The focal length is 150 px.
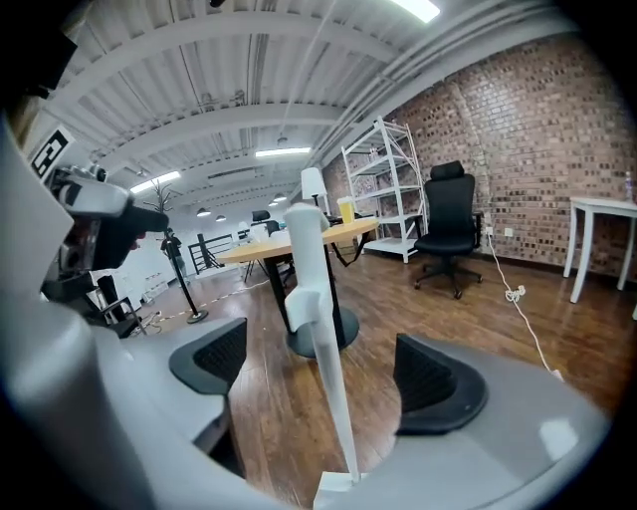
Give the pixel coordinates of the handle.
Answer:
[320, 329]

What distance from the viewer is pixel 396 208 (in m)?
2.41

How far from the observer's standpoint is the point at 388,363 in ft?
2.17

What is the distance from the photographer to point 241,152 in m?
3.19

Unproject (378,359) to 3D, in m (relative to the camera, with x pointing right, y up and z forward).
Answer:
(0.330, -0.596, 0.706)

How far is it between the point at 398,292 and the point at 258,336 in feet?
4.26

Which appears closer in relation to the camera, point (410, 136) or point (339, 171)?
point (410, 136)

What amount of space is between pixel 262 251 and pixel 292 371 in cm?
75.3

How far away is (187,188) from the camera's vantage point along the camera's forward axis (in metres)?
3.76

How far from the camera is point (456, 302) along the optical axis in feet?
2.96

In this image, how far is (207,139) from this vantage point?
2199 mm

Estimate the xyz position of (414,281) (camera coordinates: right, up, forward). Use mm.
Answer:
(978, -299, 1388)

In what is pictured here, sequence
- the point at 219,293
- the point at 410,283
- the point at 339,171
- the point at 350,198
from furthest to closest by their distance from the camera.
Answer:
the point at 339,171 → the point at 219,293 → the point at 410,283 → the point at 350,198

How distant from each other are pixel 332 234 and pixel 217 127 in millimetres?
2712

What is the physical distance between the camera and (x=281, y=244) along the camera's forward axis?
50.8cm

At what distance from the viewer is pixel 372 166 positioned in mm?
1930

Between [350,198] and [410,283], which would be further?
[410,283]

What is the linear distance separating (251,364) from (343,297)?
3.248ft
